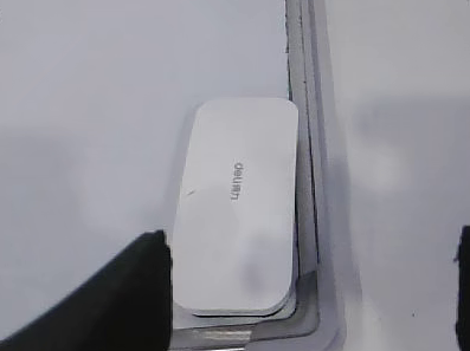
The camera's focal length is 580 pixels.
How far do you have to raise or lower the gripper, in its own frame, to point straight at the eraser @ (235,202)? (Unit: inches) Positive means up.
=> -3.2
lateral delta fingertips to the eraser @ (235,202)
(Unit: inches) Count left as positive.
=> 1.5
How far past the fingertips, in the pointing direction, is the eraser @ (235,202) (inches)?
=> 6.7
